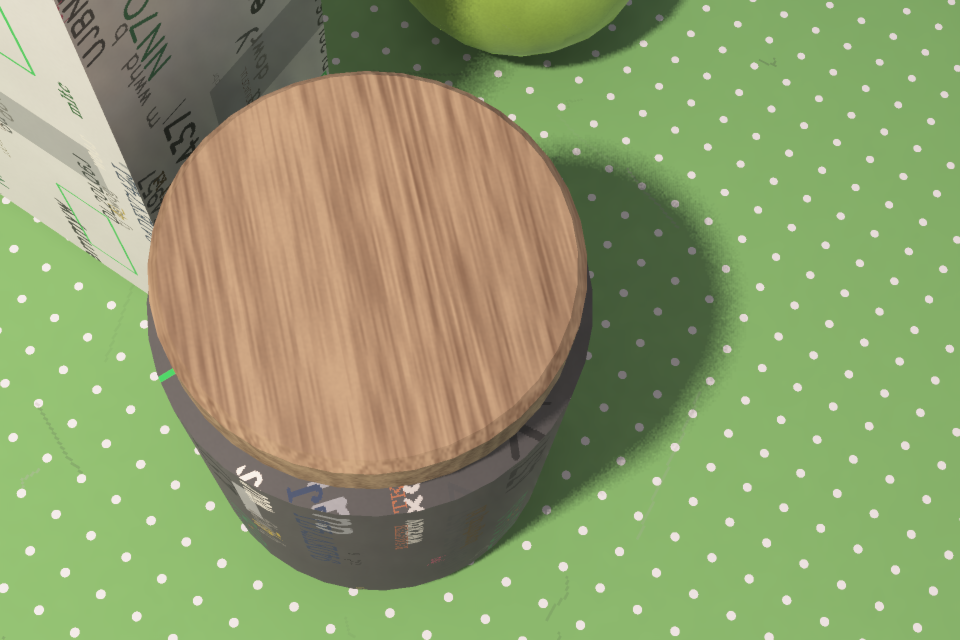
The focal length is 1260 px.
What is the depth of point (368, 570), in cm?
29.1
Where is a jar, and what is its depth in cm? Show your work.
Position in the image: (370, 321)
Opposite edges: (189, 435), (574, 205)
Size in the image = √((574 - 189)² + (435 - 205)²) = 448 px
True size ≈ 8.5 cm
Distance from the camera = focal length × true size / size in the image = 1260 × 8.5 / 448 = 23.9 cm
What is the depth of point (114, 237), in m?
0.317
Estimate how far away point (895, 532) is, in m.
0.337
